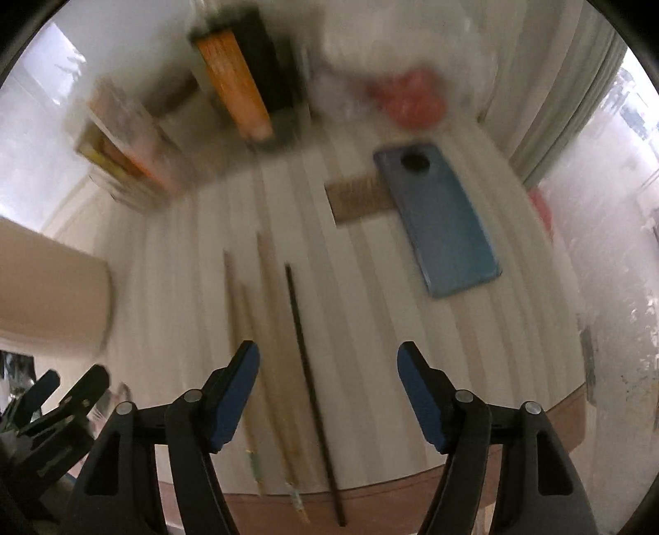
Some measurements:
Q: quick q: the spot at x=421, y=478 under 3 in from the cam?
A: no
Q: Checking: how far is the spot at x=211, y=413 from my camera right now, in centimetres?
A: 6.5 cm
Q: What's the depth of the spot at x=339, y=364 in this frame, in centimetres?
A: 19.7 cm
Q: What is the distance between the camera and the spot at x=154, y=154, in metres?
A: 0.201 m
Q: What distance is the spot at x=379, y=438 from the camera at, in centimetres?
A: 17.5 cm
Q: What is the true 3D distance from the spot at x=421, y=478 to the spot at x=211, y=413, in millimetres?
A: 200 mm
